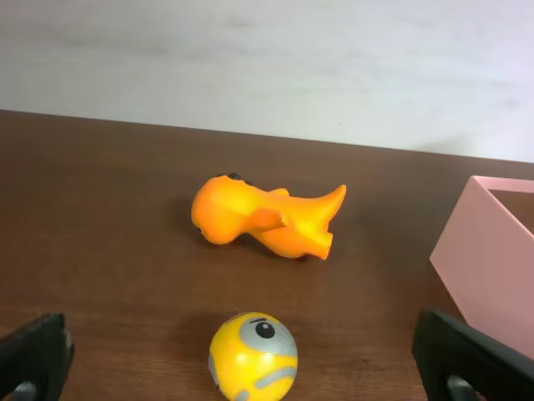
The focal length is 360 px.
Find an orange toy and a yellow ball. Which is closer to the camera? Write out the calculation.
Orange toy: pixel (285, 221), depth ≈ 32.1 cm
Yellow ball: pixel (253, 345), depth ≈ 22.0 cm
Compare the depths: 22.0 < 32.1
Closer: yellow ball
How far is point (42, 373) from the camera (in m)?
0.083
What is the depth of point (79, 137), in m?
0.548
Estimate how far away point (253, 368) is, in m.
0.215
